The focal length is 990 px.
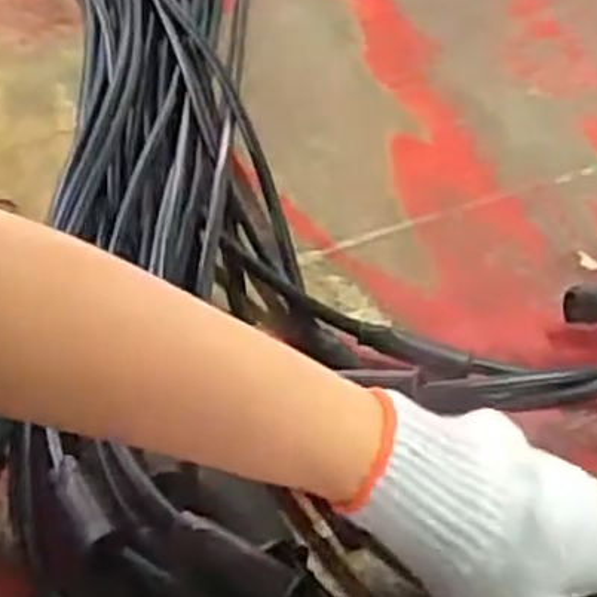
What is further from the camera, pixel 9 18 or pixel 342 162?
pixel 9 18

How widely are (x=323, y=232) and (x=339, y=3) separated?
27.7 cm

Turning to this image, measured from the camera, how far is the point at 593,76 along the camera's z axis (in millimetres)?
779

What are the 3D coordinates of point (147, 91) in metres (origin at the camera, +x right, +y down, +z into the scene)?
(-0.107, -0.147, 0.686)

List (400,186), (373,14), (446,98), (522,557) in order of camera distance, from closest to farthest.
1. (522,557)
2. (400,186)
3. (446,98)
4. (373,14)

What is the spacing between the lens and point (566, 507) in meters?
0.372

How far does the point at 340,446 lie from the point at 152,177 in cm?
29.2

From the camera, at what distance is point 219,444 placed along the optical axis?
37.1 centimetres

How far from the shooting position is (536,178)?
0.685 m

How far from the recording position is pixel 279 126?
68.2 centimetres

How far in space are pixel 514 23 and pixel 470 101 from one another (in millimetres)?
134

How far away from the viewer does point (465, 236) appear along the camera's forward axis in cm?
64.0

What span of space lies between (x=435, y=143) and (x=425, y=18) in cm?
16.4

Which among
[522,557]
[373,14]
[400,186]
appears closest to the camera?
[522,557]

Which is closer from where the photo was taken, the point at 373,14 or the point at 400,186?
the point at 400,186

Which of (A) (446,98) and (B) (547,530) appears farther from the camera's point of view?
(A) (446,98)

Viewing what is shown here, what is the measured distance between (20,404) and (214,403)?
0.073 meters

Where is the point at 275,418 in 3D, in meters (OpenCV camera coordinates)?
(-0.009, 0.042, 0.363)

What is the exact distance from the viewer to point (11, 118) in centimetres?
67.9

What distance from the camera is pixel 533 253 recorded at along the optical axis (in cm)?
63.3

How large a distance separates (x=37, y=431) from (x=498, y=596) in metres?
0.221

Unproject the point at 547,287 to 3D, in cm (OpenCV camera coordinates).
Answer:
(15.0, -0.8, 61.0)

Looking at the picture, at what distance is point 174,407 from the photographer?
0.364 meters
